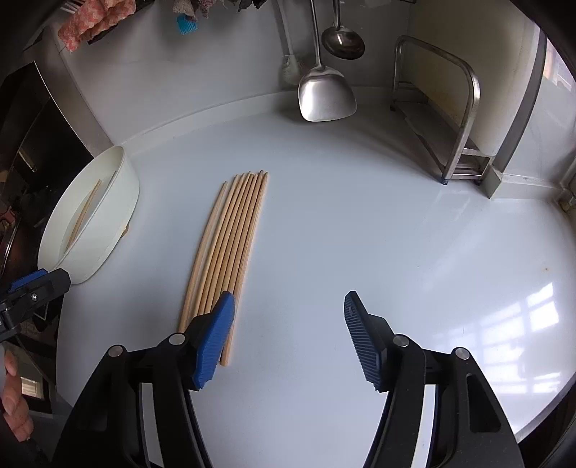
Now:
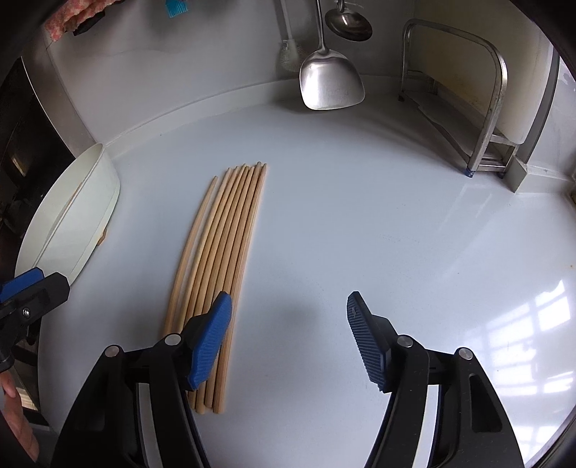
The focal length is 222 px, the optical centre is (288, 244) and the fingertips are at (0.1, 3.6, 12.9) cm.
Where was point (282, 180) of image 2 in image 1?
[280, 187]
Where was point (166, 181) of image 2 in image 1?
[182, 186]
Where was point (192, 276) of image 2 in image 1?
[204, 275]
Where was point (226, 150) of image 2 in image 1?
[234, 157]
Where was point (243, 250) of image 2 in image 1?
[245, 253]
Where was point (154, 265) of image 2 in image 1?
[170, 264]
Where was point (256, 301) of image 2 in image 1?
[258, 300]
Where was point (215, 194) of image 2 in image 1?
[224, 199]
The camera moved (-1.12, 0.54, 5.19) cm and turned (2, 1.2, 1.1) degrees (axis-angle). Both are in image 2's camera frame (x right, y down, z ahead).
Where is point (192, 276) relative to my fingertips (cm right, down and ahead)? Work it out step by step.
In image 1: (204, 275)
Lens distortion: too large to triangulate
Estimated depth ≈ 17.1 cm
Right of the camera ≈ -8.0 cm
Down from the camera ≈ 2.7 cm
Offset = (right, down, depth) - fingertips = (-8.0, 2.7, 17.1) - (0.1, 3.6, 12.9) = (-8.1, -0.9, 4.2) cm
If I closed now, would that point be between the fingertips? no
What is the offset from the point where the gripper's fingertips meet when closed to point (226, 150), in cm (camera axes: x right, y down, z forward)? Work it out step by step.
In image 1: (234, 157)
Lens distortion: too large to triangulate
Estimated depth ≈ 26.9 cm
Right of the camera ≈ -8.4 cm
Down from the camera ≈ -12.6 cm
Offset = (right, down, depth) - fingertips = (-8.4, -12.6, 26.9) - (0.1, 3.6, 12.9) = (-8.5, -16.2, 14.0) cm
If I closed now, would that point be between the fingertips? no
